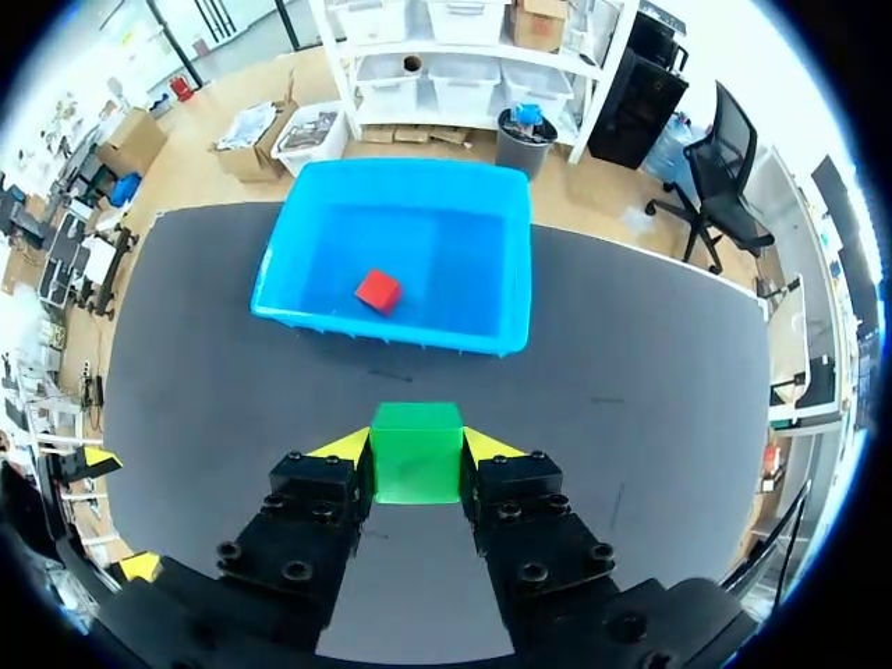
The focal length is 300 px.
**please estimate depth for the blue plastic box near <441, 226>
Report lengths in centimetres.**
29.9

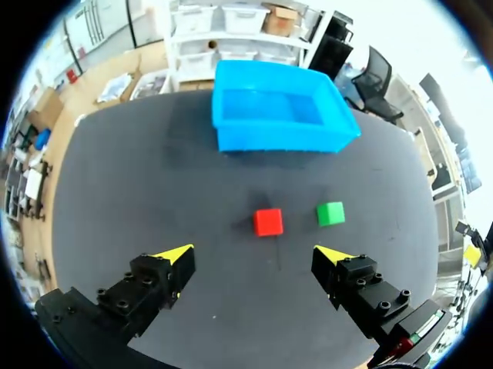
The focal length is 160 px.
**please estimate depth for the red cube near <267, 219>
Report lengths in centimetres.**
19.2

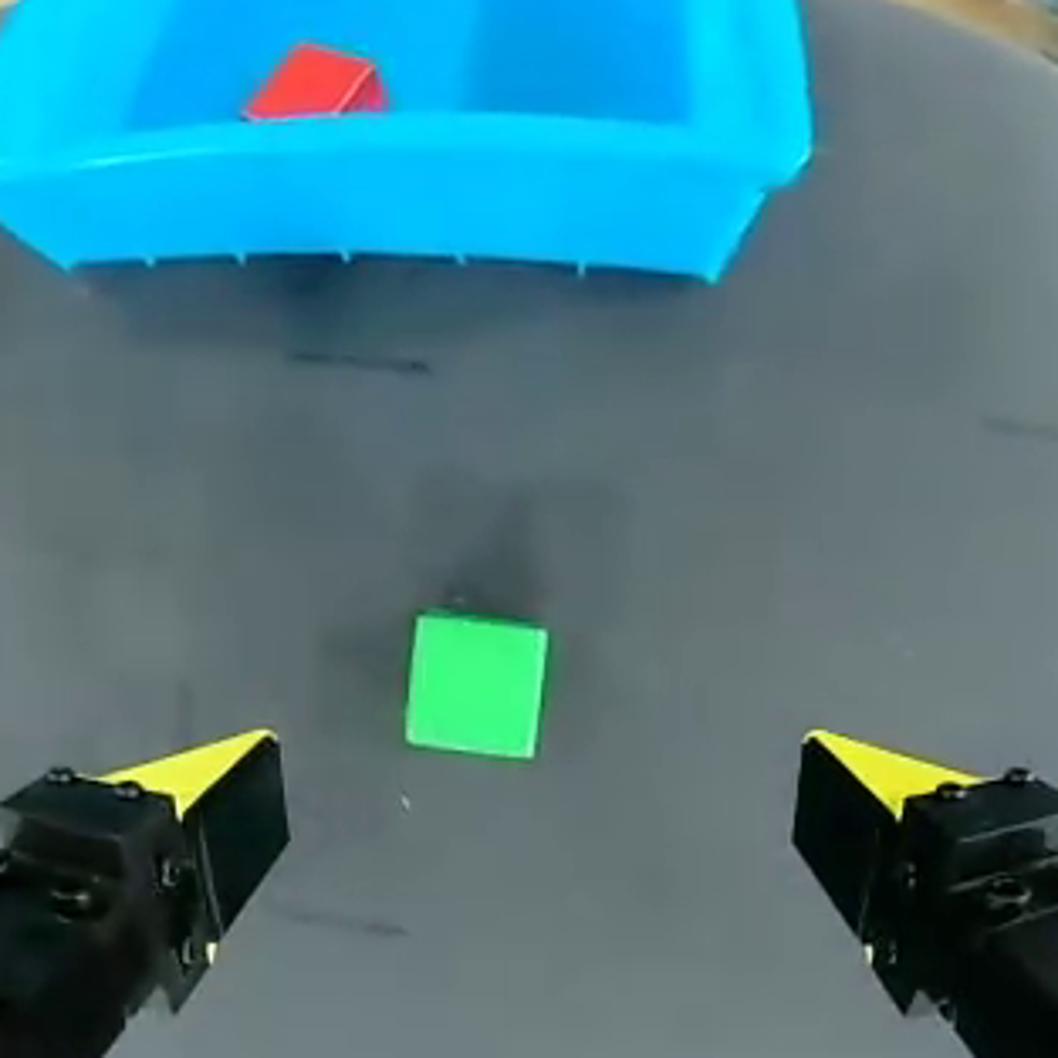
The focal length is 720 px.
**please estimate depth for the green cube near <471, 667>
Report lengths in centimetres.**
15.2

